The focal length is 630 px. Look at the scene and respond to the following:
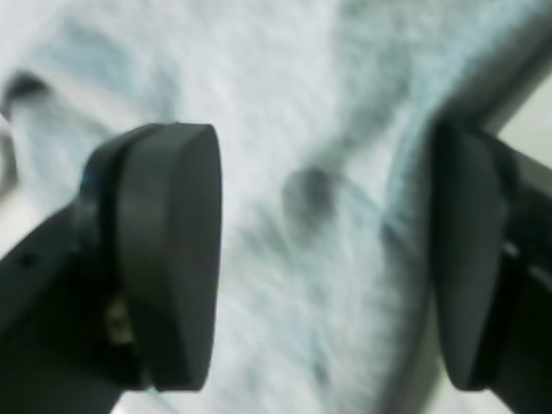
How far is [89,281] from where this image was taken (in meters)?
0.08

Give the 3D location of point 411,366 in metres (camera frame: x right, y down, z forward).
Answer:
(0.025, 0.029, 0.110)

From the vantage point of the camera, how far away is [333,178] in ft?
0.37

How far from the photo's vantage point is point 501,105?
3.76 inches

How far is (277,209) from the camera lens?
12.1 centimetres

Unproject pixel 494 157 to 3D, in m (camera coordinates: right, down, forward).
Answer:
(0.030, -0.007, 0.084)

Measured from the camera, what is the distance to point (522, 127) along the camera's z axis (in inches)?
3.68

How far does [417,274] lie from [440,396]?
2.3cm

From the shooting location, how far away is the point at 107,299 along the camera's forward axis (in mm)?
86

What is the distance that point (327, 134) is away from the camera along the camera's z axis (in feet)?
0.37

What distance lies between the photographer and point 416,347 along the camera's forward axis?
4.31 inches

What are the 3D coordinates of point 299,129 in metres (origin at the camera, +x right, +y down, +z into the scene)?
(0.005, -0.014, 0.115)

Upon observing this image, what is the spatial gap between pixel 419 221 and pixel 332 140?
0.02m

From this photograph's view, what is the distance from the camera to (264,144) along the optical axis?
0.398 ft
